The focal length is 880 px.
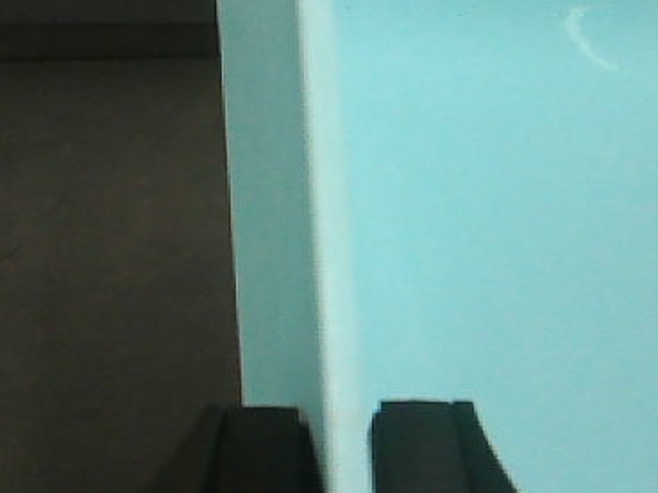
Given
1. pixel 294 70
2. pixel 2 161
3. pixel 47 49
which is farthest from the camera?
pixel 47 49

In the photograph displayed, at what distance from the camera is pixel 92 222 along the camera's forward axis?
28.24 inches

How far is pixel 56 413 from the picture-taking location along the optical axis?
0.583 m

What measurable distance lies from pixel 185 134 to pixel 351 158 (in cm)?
61.2

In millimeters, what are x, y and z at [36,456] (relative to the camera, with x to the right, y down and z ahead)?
(-182, 131, 559)

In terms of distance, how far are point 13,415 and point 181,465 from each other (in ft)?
1.728

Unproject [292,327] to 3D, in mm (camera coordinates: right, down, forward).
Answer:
(-6, 12, 132)

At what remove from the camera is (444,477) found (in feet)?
0.293

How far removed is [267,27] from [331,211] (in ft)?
0.189

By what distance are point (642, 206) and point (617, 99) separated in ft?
0.102

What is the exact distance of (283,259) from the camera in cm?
14.5

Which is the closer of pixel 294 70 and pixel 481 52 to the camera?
pixel 294 70

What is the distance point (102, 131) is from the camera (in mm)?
813

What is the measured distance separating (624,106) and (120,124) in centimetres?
65.1

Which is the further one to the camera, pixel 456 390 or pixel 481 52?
pixel 481 52

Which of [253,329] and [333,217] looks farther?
[253,329]

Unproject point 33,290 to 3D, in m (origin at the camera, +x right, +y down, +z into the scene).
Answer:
(-0.221, 0.032, 0.660)

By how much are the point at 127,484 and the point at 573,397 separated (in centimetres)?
39.3

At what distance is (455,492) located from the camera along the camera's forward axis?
0.088 meters

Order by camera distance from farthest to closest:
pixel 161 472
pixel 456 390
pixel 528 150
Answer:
pixel 528 150 > pixel 456 390 > pixel 161 472

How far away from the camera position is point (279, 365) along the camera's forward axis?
14.4 cm

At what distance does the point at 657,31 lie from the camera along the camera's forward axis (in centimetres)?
25.1

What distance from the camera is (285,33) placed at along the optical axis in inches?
5.39
